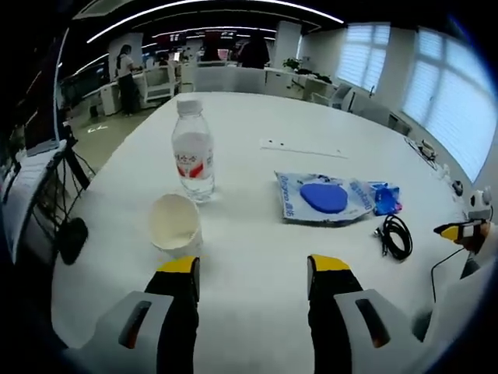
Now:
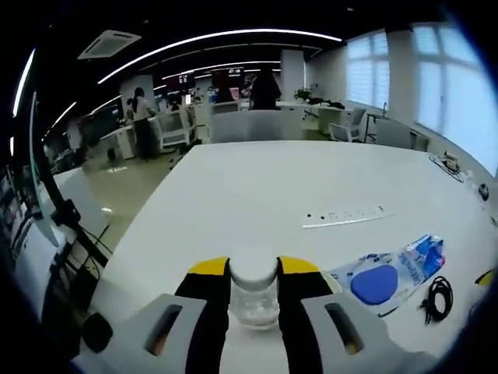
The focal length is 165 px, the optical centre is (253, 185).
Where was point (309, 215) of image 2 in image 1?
[270, 141]
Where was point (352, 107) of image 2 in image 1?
[339, 83]
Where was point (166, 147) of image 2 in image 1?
[149, 101]
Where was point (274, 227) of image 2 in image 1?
[239, 144]
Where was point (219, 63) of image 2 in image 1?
[213, 25]
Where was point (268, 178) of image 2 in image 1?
[240, 115]
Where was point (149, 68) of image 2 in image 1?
[142, 26]
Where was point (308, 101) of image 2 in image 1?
[296, 71]
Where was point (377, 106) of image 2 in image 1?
[365, 88]
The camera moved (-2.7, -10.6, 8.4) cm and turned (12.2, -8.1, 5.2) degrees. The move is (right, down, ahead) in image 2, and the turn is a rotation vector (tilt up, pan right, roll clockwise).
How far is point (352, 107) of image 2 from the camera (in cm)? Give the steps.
In image 1: (339, 83)
Lens distortion: too large to triangulate
Depth by eye ≈ 321.0 cm
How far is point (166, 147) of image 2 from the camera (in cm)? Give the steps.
In image 1: (149, 101)
Lens distortion: too large to triangulate
Depth by eye ≈ 218.2 cm
